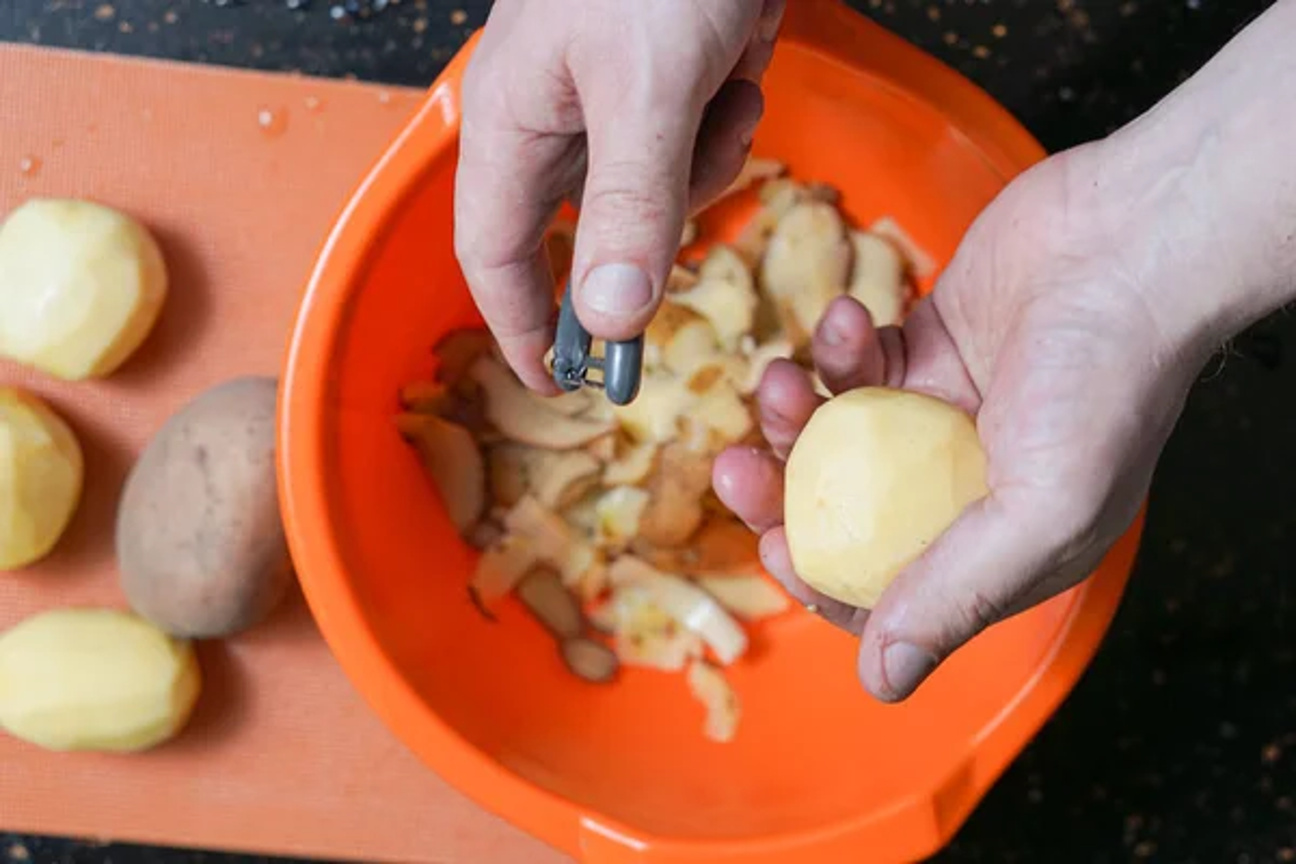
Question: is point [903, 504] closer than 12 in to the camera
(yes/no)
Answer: no

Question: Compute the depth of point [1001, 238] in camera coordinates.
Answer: Roughly 55.8 cm from the viewpoint.

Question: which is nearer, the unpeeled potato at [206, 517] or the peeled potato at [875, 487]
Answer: Pretty sure it's the peeled potato.

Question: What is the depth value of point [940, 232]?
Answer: Point [940, 232] sits about 65.2 cm away.

